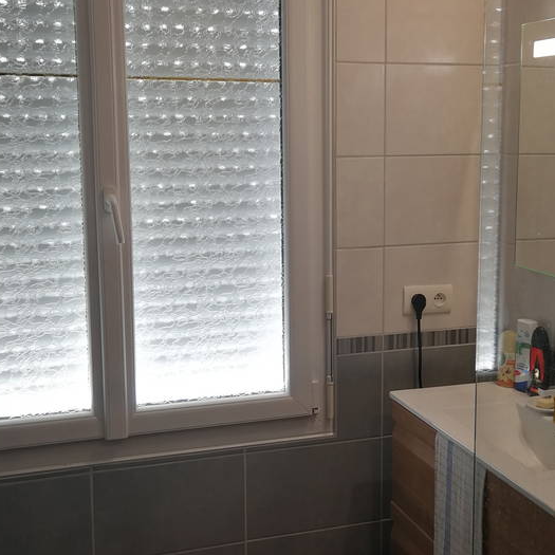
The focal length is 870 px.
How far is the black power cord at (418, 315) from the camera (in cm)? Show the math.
Endpoints: (418, 293), (418, 387)
Real span ≈ 27.0 cm
Span in pixels = 387 - 293 = 94 px
Depth = focal length · real span / span in pixels = 870 · 27.0 / 94 = 249.9 cm
